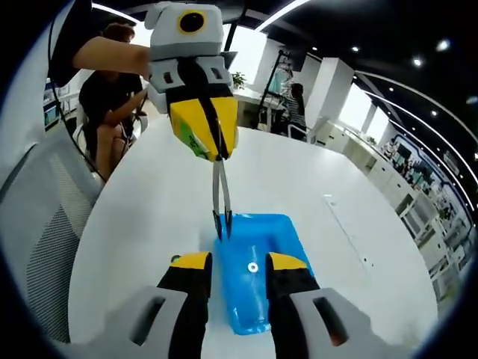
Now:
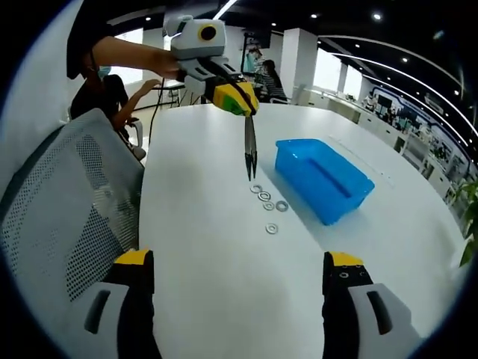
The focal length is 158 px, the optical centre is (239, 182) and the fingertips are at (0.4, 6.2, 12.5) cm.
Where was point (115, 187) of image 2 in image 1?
[68, 214]
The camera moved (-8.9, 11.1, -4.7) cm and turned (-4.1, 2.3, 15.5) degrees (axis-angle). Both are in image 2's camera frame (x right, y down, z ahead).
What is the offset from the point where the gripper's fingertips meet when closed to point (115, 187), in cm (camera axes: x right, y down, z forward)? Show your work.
In image 1: (68, 214)
Lens distortion: too large to triangulate
Depth ≈ 19.6 cm
Right of the camera ≈ -20.0 cm
Down from the camera ≈ 0.8 cm
From the fingertips = (right, down, depth) - fingertips = (-20.0, 0.8, 19.6) - (0.4, 6.2, 12.5) = (-20.4, -5.4, 7.1) cm
Between the fingers? no
